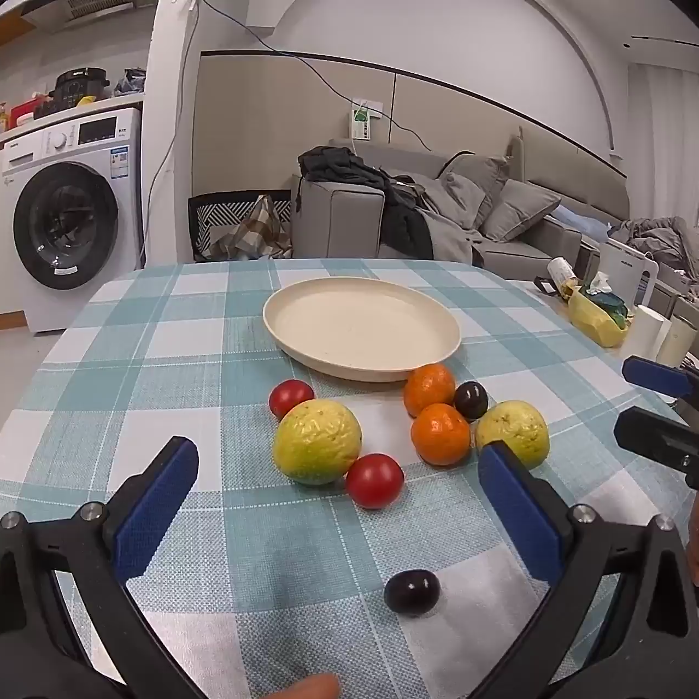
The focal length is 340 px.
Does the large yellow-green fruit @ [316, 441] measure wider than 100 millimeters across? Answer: no
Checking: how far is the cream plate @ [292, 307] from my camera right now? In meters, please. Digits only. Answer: 0.363
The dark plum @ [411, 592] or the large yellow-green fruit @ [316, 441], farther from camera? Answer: large yellow-green fruit
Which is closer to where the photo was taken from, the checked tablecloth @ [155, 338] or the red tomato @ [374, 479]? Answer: red tomato
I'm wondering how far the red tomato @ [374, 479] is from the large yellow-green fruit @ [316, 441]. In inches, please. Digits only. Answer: 1.4
